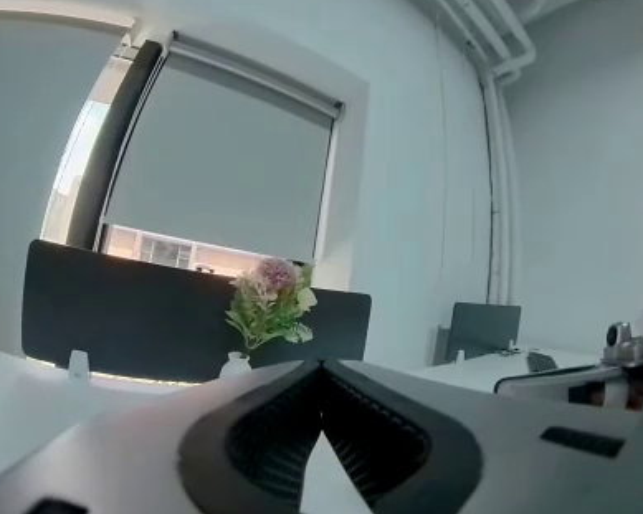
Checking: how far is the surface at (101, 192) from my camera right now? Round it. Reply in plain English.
0.56 m or so.
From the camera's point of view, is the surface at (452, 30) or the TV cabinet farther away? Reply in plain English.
I can't see the TV cabinet here.
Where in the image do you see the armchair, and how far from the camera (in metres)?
I don't see an armchair.
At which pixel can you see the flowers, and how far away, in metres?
(270, 303), 0.40 m
